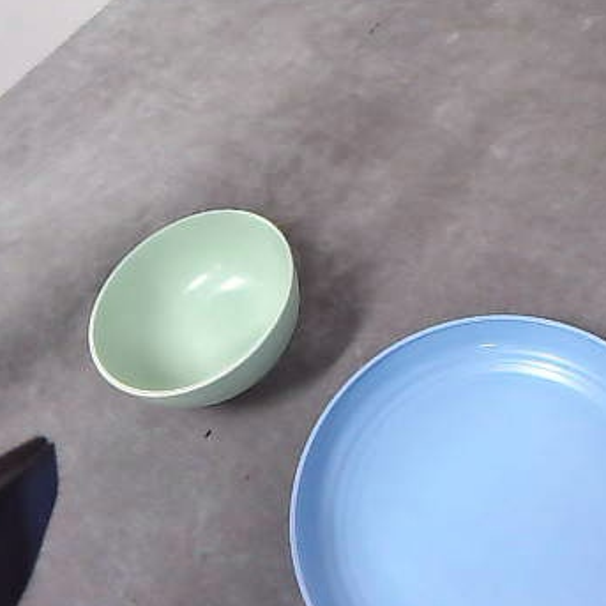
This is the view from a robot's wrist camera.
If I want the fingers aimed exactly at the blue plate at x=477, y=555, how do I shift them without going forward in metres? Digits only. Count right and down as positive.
+0.06, +0.19
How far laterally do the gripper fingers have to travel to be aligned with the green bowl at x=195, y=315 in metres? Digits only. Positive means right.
-0.10
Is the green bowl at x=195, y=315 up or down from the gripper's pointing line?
down
